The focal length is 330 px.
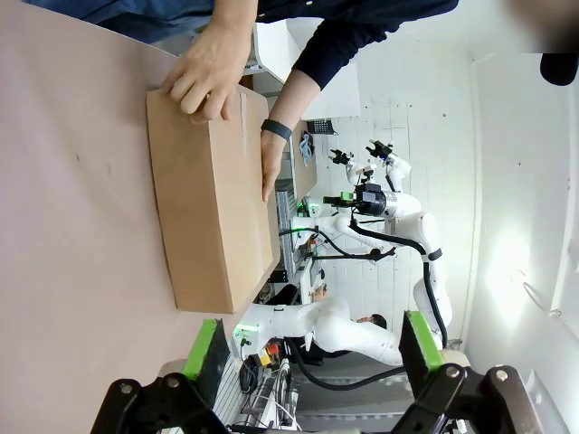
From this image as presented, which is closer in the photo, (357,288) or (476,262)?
(476,262)

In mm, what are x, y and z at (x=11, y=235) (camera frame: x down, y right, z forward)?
(12, -251, 220)

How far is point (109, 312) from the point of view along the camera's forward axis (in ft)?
1.144

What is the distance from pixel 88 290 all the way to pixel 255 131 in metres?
0.429

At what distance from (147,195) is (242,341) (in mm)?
751

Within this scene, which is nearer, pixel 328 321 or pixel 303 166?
pixel 328 321

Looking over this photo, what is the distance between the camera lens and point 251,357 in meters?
1.157

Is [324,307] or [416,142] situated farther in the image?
[416,142]

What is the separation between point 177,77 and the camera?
0.381m

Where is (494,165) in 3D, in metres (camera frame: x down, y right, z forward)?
(-0.505, 1.813, 2.496)

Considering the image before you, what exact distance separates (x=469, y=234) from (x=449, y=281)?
55.3 centimetres

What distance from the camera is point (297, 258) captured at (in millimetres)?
2258

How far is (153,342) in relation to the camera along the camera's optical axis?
1.421 ft

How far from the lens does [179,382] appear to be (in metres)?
0.096

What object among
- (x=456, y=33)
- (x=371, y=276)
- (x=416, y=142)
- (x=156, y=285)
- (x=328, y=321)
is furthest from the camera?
(x=371, y=276)

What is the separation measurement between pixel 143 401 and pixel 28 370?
9.90 inches

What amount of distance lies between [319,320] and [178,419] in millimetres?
982

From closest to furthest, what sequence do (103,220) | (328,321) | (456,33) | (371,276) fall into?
1. (103,220)
2. (328,321)
3. (456,33)
4. (371,276)

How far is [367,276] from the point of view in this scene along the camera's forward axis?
3.579 m

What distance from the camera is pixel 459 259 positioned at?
3.127m

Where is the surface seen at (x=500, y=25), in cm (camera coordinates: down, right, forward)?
(-154.2, 165.7, 186.6)

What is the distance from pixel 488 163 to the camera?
2610 mm

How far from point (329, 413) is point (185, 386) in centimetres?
331.1
